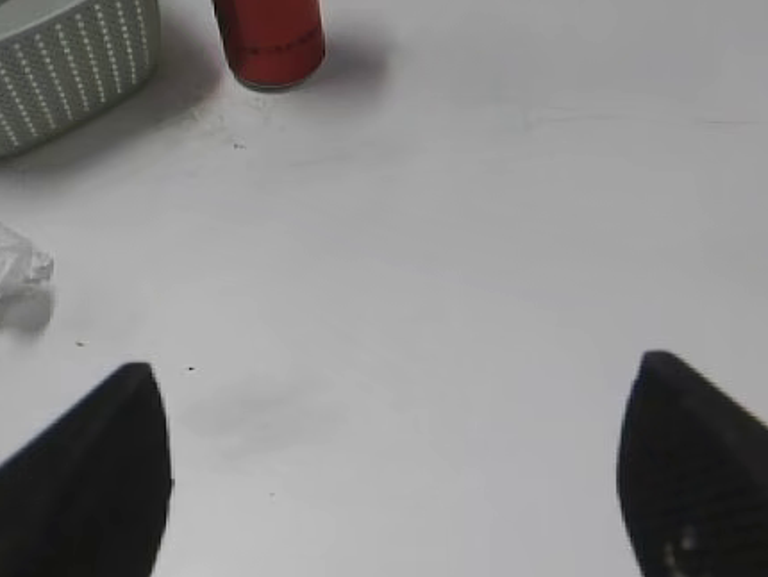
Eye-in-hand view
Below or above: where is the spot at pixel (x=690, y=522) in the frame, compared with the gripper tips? Below.
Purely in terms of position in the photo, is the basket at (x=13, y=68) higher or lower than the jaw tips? Higher.
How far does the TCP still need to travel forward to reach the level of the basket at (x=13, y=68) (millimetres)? 312 millimetres.
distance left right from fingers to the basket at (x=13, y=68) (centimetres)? Left 17.3 centimetres.
